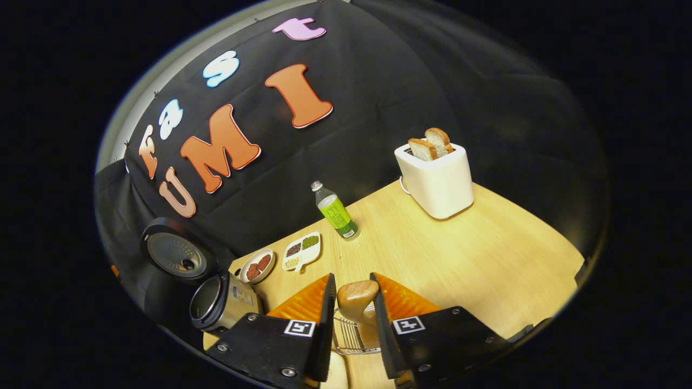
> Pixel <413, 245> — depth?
Around 14.0 in
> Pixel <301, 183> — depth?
Around 27.1 in
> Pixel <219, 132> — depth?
Around 20.5 in
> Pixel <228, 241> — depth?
Around 31.8 in
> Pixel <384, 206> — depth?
Around 22.4 in
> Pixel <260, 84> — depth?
Around 18.4 in
